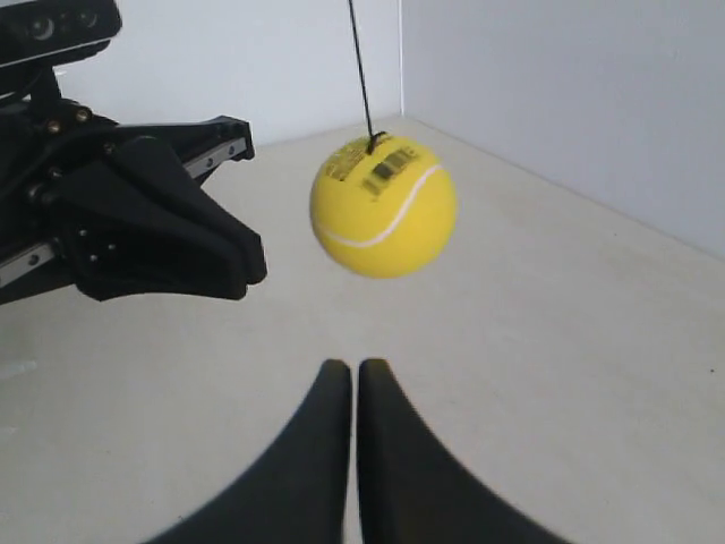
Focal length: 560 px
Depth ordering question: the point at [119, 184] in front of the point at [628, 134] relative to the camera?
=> yes
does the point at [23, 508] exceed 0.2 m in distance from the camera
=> yes
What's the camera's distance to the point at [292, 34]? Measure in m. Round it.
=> 0.85 m
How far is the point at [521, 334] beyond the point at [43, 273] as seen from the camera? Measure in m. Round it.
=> 0.23 m
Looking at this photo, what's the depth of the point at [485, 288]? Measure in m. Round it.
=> 0.52 m
